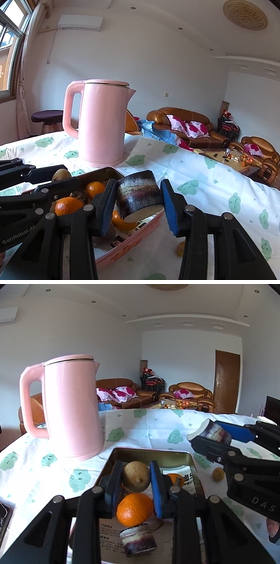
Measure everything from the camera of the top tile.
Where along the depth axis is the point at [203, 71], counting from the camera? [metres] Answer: 3.05
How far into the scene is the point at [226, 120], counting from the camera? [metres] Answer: 3.45
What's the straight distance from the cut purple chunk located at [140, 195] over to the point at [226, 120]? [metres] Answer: 4.33
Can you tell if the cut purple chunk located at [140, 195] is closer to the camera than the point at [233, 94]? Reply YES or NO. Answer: YES
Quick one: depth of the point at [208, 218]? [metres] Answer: 0.06
